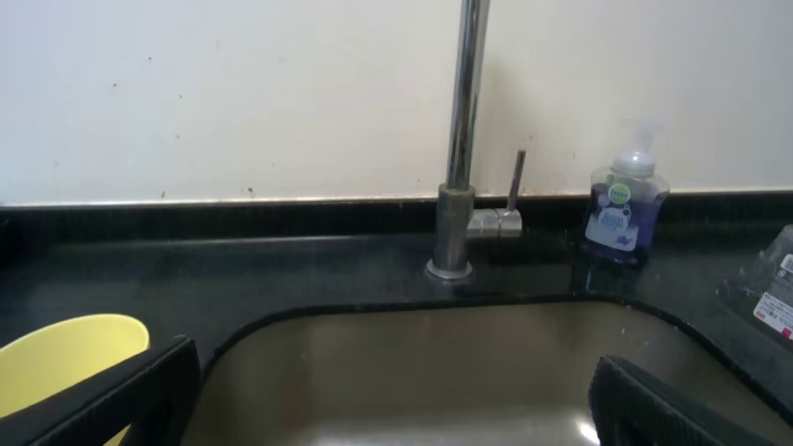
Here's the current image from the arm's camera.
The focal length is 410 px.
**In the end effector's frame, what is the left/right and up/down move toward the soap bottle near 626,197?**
right 253 mm / down 112 mm

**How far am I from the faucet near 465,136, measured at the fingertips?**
313 mm

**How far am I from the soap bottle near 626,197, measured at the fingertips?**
442 mm

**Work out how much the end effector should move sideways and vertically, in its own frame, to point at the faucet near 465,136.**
right 60 mm / down 33 mm

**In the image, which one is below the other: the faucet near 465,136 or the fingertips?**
the fingertips

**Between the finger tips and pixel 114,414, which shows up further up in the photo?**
the finger tips

